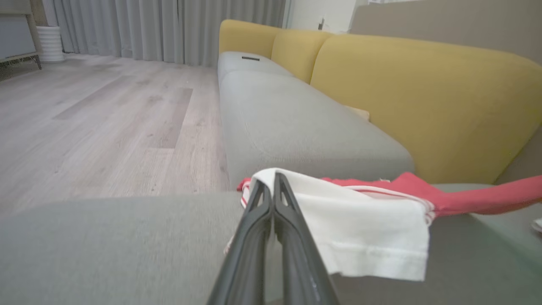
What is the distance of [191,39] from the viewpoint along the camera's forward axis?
3017 mm

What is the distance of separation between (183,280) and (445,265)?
30.7cm

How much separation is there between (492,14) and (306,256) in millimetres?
1231

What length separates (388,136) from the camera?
29.75 inches

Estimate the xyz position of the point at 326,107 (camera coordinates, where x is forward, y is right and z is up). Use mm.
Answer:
(852, 230, 223)

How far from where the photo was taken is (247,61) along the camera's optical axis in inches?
65.38

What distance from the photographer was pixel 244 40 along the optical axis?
2425 millimetres

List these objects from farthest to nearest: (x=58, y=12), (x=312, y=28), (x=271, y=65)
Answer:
(x=58, y=12) > (x=312, y=28) > (x=271, y=65)

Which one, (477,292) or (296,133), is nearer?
(477,292)

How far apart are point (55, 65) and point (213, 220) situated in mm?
3136

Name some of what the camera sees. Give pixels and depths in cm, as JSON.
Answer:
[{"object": "yellow backrest", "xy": [423, 93], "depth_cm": 69.3}, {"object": "wooden floor", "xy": [106, 106], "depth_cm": 141.0}]

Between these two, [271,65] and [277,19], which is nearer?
[271,65]

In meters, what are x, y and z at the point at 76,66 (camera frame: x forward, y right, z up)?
(2.158, -2.126, 1.043)

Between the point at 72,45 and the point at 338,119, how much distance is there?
151.68 inches

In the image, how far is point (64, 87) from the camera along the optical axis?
1579 millimetres

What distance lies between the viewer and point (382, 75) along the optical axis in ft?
2.87

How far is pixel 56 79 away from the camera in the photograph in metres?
1.71

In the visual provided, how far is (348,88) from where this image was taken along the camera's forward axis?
1.09m
